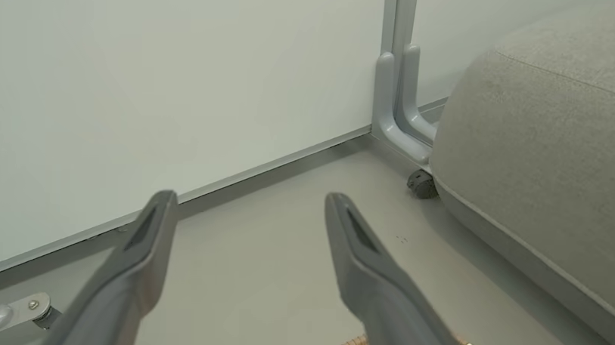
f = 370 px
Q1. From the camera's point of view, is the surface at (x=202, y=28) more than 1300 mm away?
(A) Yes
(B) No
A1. (B)

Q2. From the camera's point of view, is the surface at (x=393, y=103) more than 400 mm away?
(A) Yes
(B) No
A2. (A)

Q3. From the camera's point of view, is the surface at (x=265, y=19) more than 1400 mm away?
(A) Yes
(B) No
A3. (B)

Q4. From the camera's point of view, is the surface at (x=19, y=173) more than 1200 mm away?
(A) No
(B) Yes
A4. (A)

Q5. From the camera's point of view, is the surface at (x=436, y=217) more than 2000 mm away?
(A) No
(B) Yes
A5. (A)

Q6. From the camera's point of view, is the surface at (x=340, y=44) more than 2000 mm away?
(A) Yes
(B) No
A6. (B)

